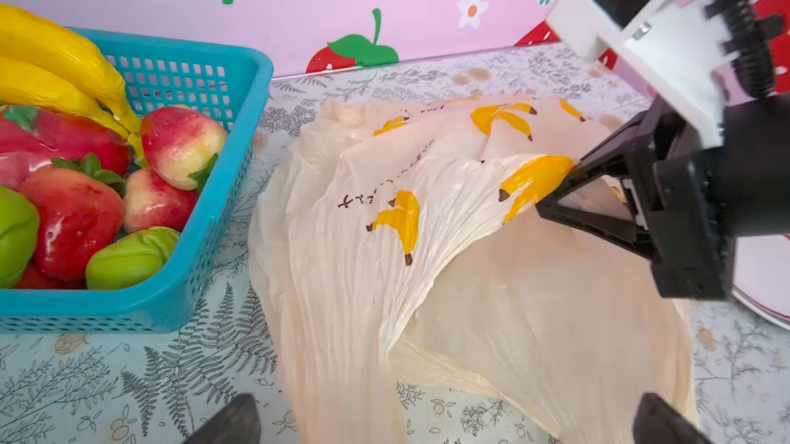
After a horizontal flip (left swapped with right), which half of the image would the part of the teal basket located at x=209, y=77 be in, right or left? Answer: right
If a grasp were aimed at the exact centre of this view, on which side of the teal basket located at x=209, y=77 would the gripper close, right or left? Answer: right
